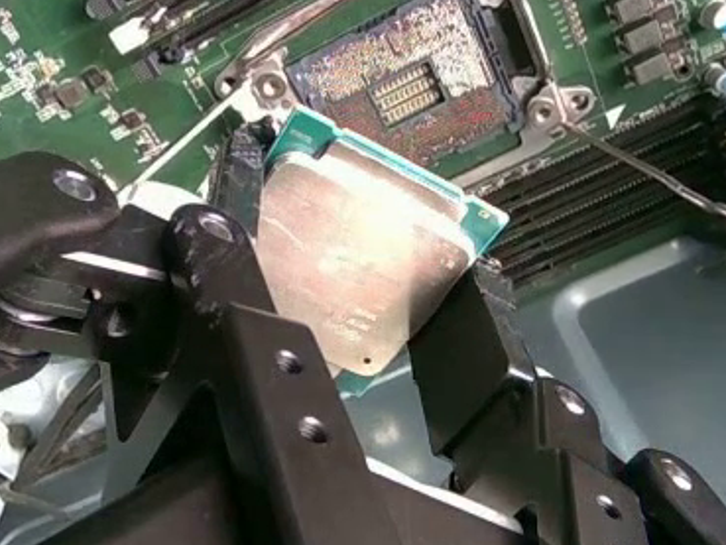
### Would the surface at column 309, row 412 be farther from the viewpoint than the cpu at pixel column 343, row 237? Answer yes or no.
No.

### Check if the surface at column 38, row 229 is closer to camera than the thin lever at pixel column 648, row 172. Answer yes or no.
Yes.

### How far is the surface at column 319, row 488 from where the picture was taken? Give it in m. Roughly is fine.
Depth: 0.07 meters.

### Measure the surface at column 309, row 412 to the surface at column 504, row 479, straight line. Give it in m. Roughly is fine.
Around 0.04 meters, point to point.

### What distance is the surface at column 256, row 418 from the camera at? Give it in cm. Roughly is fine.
I'd estimate 8 centimeters.

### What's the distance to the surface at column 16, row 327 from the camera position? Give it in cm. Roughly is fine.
That's 10 centimeters.

